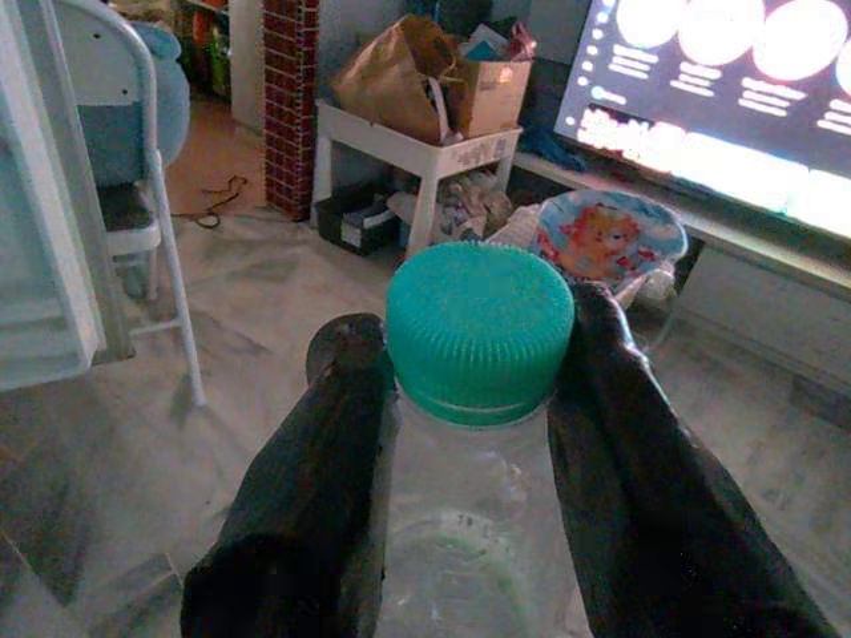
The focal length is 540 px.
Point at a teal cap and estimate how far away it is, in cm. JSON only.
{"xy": [480, 313], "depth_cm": 7.8}
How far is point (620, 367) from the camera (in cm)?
7.2
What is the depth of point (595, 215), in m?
1.417
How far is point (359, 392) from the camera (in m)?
0.072
